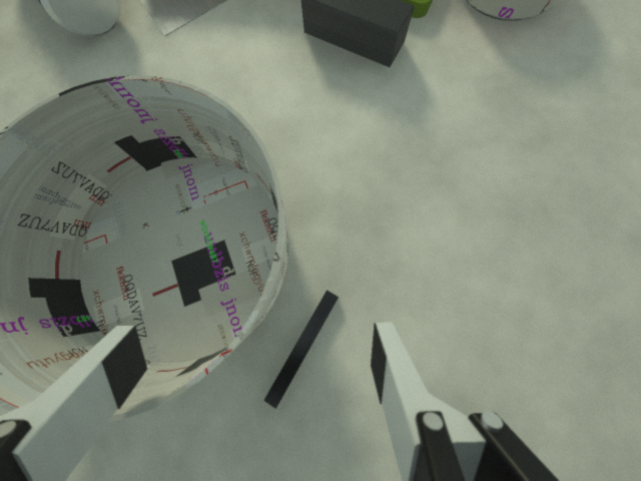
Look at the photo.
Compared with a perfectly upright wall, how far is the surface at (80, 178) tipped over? 7 degrees
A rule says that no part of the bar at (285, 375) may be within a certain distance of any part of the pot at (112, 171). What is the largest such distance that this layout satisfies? 2.5 cm
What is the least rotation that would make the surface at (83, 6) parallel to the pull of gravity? 0 degrees
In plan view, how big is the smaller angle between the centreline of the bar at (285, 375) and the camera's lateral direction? 60 degrees
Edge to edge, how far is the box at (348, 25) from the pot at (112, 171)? 12.4 cm
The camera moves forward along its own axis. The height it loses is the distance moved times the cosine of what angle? 13 degrees
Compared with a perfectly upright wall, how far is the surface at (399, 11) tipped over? 90 degrees
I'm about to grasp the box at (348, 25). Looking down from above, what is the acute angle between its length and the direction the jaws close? 29 degrees
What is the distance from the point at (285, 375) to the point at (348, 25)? 24.6 cm
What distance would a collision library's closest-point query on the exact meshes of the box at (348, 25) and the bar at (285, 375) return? 18.0 cm
